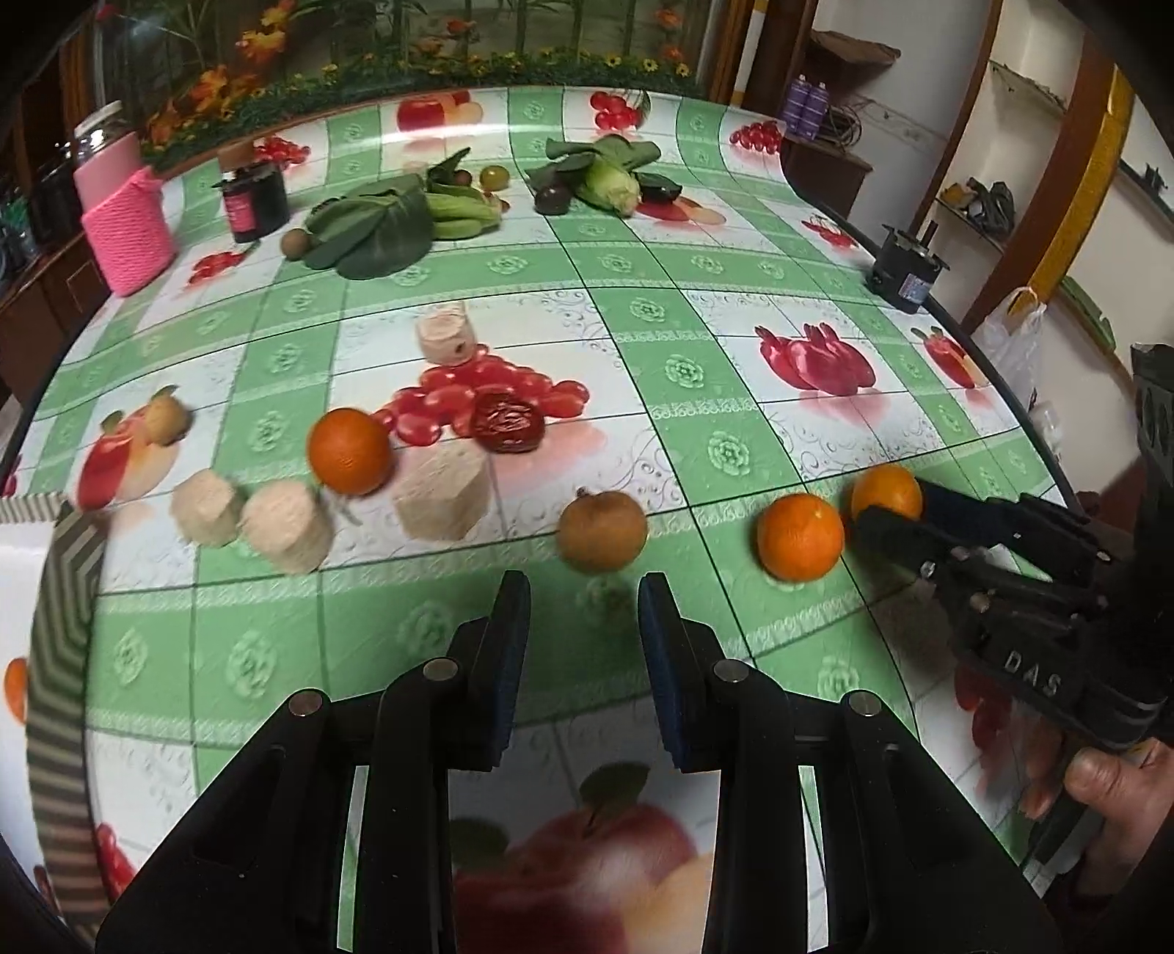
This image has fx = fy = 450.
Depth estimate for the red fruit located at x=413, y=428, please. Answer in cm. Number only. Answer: 17.0
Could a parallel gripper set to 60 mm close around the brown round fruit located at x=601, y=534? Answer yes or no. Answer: Yes.
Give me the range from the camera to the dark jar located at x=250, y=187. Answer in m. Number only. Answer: 0.225
